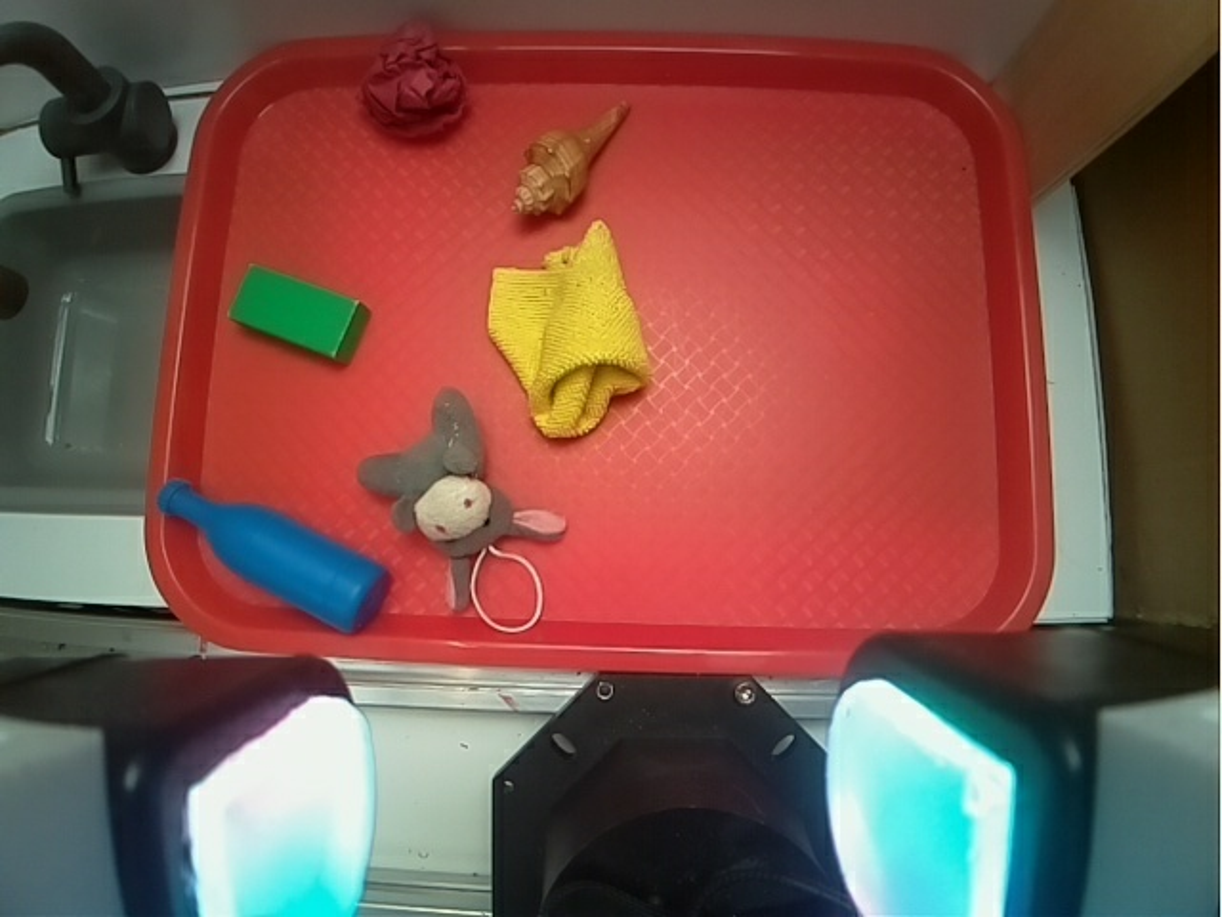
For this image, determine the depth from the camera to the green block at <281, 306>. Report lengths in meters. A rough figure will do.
0.29 meters
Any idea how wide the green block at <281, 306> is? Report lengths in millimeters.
28 millimeters
